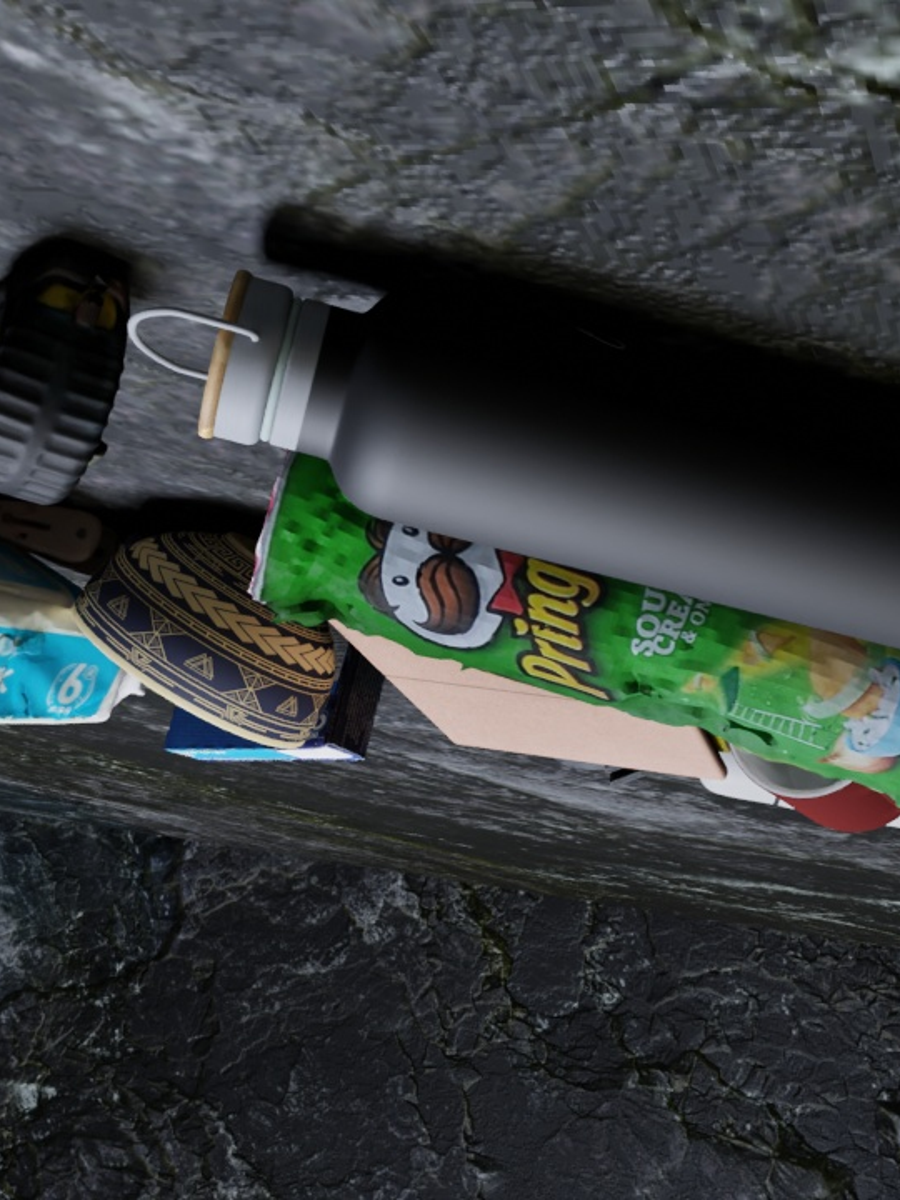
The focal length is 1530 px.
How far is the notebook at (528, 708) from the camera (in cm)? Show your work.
Edges: (362, 656), (721, 761)
Actual span ≈ 16.2 cm
Apparent span = √((721 − 362)² + (761 − 656)²) = 374 px
Depth = focal length × actual span / apparent span = 1530 × 16.2 / 374 = 66.3 cm
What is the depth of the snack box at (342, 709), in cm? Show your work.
Edges: (173, 708), (377, 708)
Actual span ≈ 10.1 cm
Apparent span = 377 − 173 = 204 px
Depth = focal length × actual span / apparent span = 1530 × 10.1 / 204 = 75.8 cm
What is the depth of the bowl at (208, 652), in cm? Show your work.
Edges: (111, 554), (324, 724)
Actual span ≈ 11.7 cm
Apparent span = √((324 − 111)² + (724 − 554)²) = 273 px
Depth = focal length × actual span / apparent span = 1530 × 11.7 / 273 = 65.6 cm
